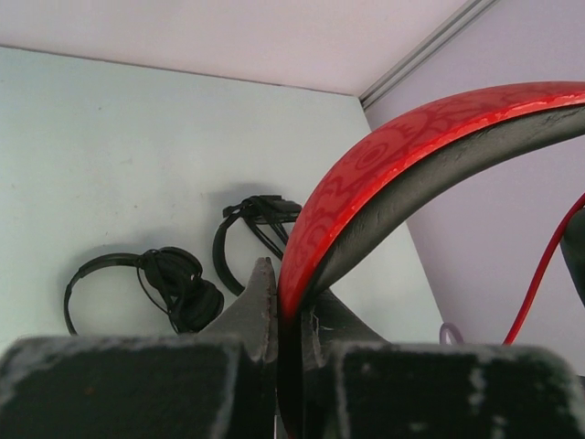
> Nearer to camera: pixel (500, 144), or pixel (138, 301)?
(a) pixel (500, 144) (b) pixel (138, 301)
a
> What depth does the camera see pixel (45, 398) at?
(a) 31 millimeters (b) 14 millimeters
a
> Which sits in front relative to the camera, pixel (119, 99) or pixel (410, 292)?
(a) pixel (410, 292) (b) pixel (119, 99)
b
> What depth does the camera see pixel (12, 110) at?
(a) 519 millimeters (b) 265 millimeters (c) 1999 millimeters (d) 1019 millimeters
a
